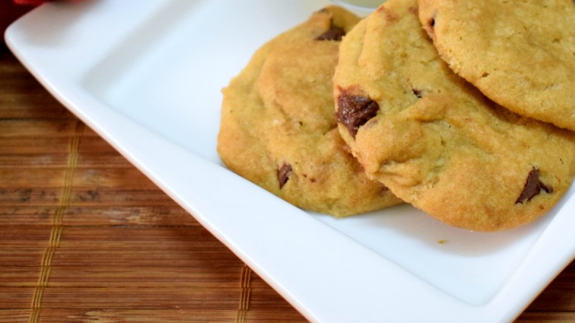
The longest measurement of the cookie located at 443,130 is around 71 millimetres.
